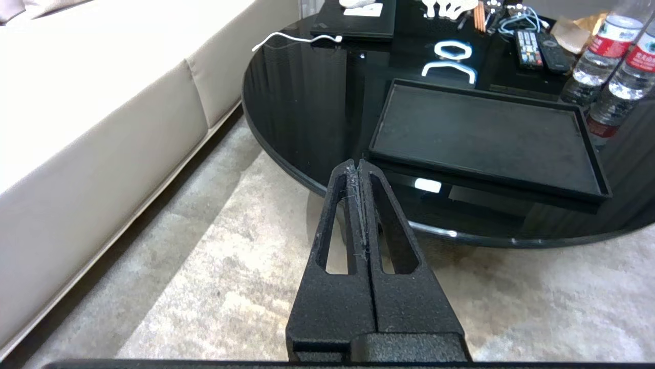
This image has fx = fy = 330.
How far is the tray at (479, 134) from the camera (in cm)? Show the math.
Physical size ≈ 35.9 cm
Edges: (381, 116), (596, 156)
Size in pixels = sqrt((596 - 381)^2 + (156 - 116)^2) = 219 px
Distance = focal length * physical size / size in pixels = 330 * 35.9 / 219 = 54.1 cm
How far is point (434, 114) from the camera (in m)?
0.631
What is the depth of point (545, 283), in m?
0.874
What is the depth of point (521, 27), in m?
0.936
